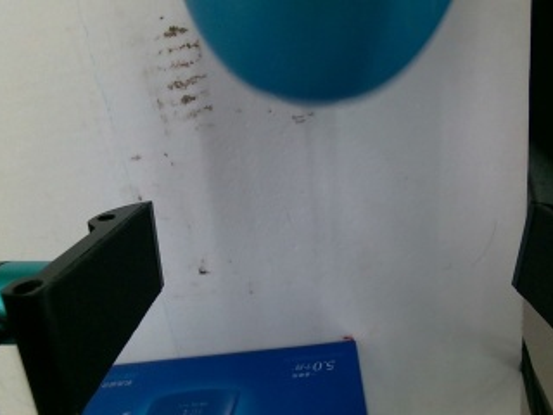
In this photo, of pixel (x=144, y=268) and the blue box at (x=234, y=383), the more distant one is the blue box at (x=234, y=383).
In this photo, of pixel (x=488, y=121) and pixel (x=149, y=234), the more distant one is pixel (x=488, y=121).
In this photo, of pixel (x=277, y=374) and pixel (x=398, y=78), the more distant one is pixel (x=277, y=374).
